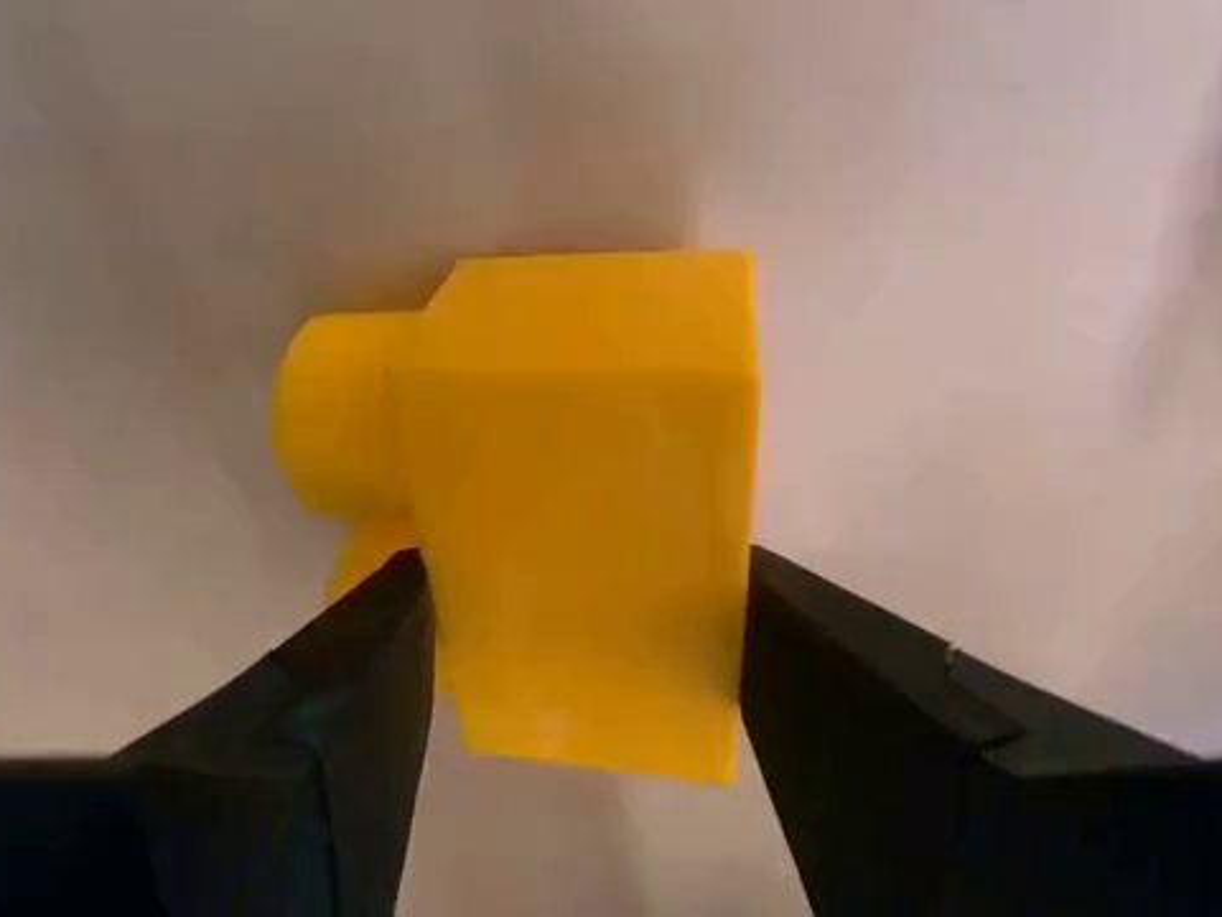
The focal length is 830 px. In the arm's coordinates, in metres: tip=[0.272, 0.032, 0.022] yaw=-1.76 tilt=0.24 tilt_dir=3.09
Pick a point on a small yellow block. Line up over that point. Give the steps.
Small yellow block: at (571, 497)
Spot straight below the gripper: (573, 600)
Offset right in the image ~ -0.003 m
Offset up in the image ~ 0.024 m
Image right, in the arm's axes = (cos(yaw), sin(yaw)) = (cos(-1.76), sin(-1.76)) = (-0.188, -0.982)
Image up, in the arm's axes = (-sin(yaw), cos(yaw)) = (0.982, -0.188)
Move = offset right * image right + offset up * image up = -0.003 * (-0.188, -0.982) + 0.024 * (0.982, -0.188) = (0.024, -0.002) m
Goal = tip + move = (0.272, 0.032) + (0.024, -0.002) = (0.296, 0.030) m
Length of the move = sqrt(0.024**2 + (-0.002)**2) = 0.024 m
Lined up before moving (within 0.02 m)? 0.024 >= 0.02, so no
